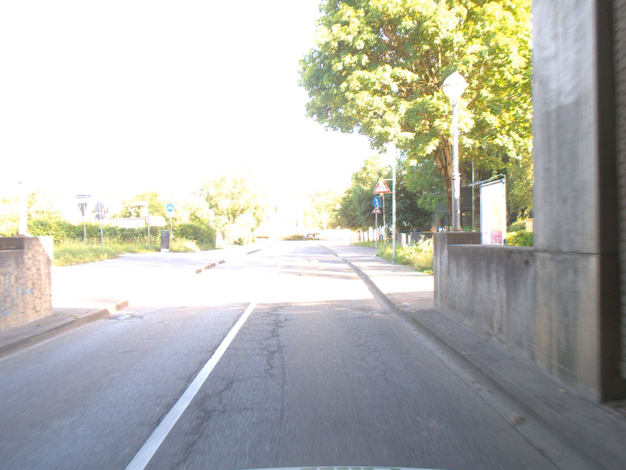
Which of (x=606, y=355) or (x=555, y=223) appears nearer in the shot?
(x=606, y=355)

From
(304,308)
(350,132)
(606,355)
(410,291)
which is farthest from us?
(350,132)

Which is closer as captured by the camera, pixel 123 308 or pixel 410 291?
pixel 123 308

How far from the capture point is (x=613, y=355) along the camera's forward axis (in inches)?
206

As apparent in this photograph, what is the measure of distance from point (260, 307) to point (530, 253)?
729cm

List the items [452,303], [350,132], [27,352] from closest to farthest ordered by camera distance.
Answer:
[27,352] < [452,303] < [350,132]

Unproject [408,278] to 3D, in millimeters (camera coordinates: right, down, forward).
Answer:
(3004, 1304, 19866)

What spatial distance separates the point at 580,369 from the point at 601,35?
279 centimetres

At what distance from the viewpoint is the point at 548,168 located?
639 cm

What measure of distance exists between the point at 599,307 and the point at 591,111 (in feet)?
5.26

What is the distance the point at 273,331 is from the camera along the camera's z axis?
10.2m

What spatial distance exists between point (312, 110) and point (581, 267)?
59.6ft

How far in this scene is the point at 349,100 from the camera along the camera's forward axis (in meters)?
20.5

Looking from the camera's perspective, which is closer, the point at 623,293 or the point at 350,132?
the point at 623,293

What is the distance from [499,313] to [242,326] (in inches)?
174

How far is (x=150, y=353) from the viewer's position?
8.63m

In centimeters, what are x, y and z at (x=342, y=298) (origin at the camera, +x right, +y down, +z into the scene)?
(71, 147, 1550)

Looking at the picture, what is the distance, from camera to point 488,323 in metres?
8.61

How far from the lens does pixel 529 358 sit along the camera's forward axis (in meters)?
7.05

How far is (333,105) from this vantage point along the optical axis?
20963 mm

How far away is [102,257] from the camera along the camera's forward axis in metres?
33.1

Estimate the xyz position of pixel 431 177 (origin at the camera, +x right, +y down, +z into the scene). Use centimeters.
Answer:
(964, -448, 5129)

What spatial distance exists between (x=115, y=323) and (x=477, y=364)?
7686 mm
